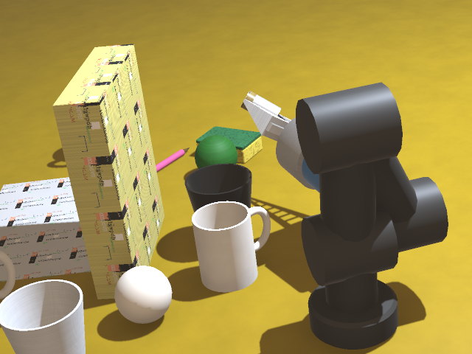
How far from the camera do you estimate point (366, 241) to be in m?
0.839

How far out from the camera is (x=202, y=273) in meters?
1.015

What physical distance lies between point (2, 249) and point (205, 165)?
1.048ft

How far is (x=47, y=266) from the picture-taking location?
1108mm

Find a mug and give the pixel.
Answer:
[228, 245]

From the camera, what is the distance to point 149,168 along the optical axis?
1119 mm

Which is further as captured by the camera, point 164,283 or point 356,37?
point 356,37

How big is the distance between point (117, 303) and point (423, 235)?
0.351 meters

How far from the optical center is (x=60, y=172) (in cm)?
137.3

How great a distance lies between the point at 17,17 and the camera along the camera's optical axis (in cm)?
235.4

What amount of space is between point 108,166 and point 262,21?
1.173m

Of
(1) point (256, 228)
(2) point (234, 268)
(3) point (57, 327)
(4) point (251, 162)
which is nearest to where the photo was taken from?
(3) point (57, 327)

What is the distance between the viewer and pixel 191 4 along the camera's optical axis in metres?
2.250

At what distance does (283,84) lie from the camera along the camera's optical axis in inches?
63.76

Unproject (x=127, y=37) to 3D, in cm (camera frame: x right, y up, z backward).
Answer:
(-26.8, 34.3, -203.7)

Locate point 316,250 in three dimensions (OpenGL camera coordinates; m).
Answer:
(0.083, -0.075, -0.849)

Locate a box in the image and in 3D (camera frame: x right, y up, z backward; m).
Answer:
(110, 164), at (-0.142, 0.015, -0.935)

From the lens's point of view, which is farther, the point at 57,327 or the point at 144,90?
the point at 144,90

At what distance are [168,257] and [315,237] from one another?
1.002 feet
